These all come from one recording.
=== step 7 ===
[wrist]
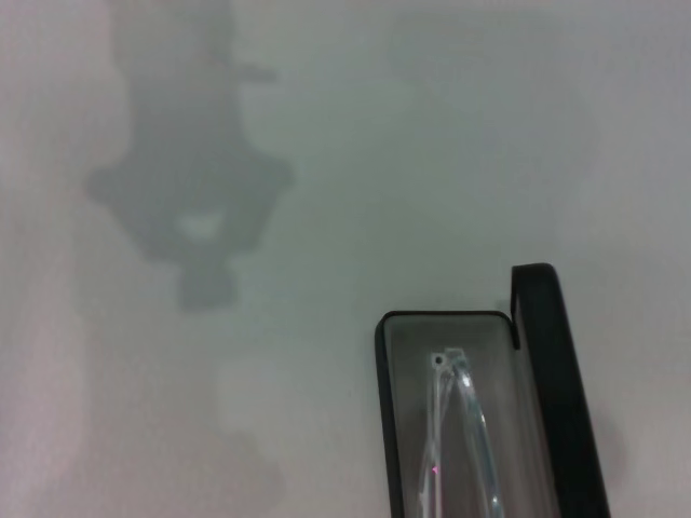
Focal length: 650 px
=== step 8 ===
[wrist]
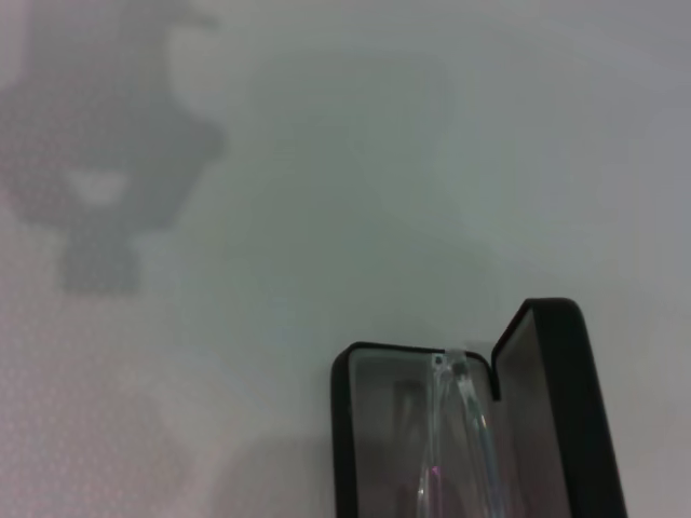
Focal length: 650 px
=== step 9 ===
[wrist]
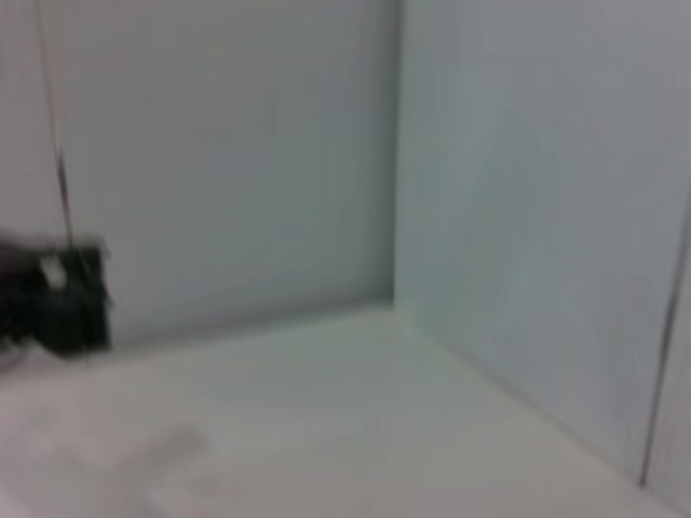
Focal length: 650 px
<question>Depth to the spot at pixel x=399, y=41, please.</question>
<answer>27.7 inches</answer>
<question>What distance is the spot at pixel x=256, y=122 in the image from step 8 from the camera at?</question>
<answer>11.0 inches</answer>
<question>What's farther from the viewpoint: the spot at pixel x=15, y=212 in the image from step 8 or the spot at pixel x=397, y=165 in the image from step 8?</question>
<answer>the spot at pixel x=397, y=165 in the image from step 8</answer>
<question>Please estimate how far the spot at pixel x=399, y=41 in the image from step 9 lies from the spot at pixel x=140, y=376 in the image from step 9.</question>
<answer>17.2 inches</answer>
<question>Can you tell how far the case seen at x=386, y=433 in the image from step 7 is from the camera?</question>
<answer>11.2 inches</answer>
